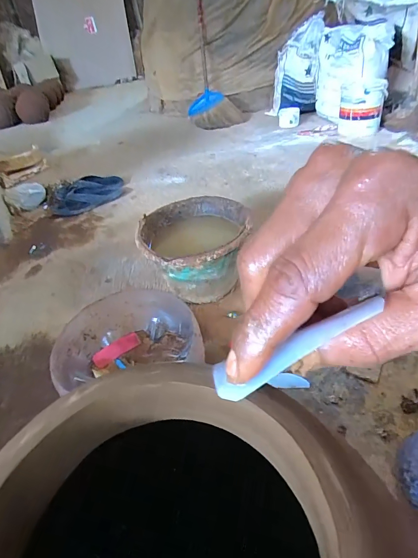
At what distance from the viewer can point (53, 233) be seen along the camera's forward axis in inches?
44.59

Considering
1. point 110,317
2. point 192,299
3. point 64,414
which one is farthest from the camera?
point 192,299

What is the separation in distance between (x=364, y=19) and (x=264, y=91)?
0.704 metres

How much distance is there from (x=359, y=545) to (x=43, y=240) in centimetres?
118.2

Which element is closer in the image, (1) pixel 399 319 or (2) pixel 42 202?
(1) pixel 399 319

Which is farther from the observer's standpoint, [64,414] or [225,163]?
[225,163]

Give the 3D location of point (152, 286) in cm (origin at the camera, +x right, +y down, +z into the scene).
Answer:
(-14.0, 1.8, 85.7)

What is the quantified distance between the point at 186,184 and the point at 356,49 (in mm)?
878

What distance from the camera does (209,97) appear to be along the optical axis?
1891 mm

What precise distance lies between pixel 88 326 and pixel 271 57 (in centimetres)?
189.5

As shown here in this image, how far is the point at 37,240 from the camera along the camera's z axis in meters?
1.109

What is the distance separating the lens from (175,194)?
4.110 ft

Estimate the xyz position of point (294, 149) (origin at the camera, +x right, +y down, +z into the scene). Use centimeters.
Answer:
(34.2, -52.0, 138.4)

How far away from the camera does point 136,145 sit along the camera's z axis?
6.055 ft

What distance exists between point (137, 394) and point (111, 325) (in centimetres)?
55.3

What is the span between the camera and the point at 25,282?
0.900 meters

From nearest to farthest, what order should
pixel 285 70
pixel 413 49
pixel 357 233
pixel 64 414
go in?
pixel 357 233, pixel 64 414, pixel 413 49, pixel 285 70

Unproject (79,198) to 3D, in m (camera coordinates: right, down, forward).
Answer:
(-0.461, -0.286, 1.231)

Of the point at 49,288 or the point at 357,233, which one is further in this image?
the point at 49,288

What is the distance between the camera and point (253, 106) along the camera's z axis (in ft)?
6.801

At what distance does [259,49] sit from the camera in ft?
5.938

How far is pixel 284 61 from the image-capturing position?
5.306 feet

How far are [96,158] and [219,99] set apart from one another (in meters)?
0.757
